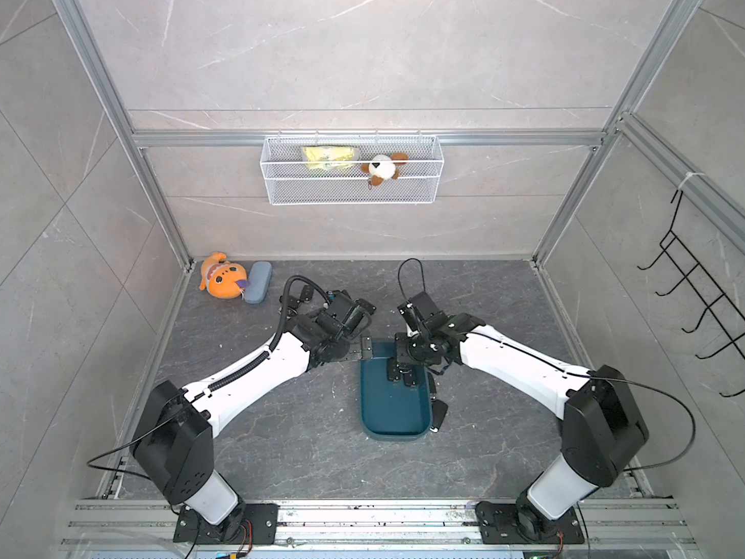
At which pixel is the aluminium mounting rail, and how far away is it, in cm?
(612, 525), 76.3 cm
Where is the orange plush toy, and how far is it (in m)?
(222, 278), 1.070 m
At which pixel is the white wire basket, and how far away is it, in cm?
(377, 169), 87.3 cm
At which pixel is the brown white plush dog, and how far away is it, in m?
(380, 168), 0.872 m
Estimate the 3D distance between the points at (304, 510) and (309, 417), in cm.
19.3
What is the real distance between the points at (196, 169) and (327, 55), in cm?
46.7
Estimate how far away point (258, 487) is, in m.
0.798
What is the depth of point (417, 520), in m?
0.766
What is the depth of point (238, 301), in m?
1.106
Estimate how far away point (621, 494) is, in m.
0.791
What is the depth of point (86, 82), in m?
0.812
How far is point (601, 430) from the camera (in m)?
0.448
